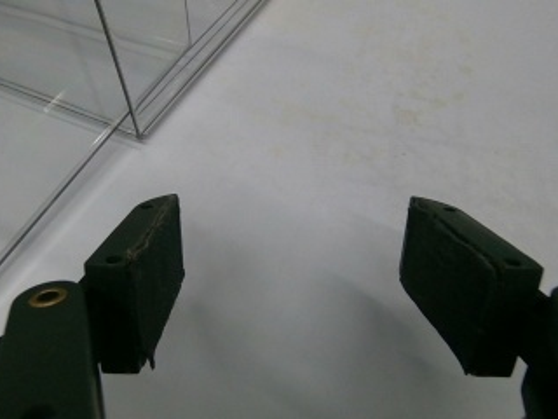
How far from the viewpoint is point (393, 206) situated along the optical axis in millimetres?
139

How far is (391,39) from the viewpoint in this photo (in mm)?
200

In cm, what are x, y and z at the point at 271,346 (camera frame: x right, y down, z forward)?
(-0.2, 3.9, 10.9)

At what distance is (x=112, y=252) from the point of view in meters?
0.069

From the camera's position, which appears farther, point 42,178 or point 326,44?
point 326,44

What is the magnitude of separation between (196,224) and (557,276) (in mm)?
121

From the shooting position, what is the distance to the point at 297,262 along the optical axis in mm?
124

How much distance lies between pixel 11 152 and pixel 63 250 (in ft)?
0.176

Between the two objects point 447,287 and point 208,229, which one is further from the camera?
point 208,229

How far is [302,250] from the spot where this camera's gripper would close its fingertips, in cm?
1.6

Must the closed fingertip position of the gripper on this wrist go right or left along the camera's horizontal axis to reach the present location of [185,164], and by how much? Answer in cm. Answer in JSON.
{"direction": "left", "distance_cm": 3.9}

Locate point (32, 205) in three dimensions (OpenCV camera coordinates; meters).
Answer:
(-0.087, -0.002, 0.129)

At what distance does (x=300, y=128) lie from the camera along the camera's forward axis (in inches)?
6.23

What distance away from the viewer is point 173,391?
0.100 m

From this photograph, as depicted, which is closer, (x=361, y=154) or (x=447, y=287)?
(x=447, y=287)

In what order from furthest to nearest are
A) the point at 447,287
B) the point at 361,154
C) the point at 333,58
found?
the point at 333,58, the point at 361,154, the point at 447,287

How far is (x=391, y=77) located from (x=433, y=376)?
0.433ft

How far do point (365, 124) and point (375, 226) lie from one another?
0.165 ft

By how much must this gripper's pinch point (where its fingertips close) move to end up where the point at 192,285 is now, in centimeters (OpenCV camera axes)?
(-3.0, 1.7, 0.4)

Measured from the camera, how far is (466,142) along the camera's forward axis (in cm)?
16.1

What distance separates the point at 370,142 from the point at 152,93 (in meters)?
0.096

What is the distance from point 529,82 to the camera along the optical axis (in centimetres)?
18.6

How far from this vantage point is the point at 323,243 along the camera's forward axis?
0.423 feet

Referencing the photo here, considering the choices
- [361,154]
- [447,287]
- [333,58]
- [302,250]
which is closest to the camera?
[447,287]

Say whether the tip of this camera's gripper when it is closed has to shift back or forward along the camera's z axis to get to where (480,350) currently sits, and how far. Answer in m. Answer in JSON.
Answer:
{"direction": "back", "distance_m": 0.040}

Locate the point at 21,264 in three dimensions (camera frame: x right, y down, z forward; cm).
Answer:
(-8.2, 1.8, 11.6)
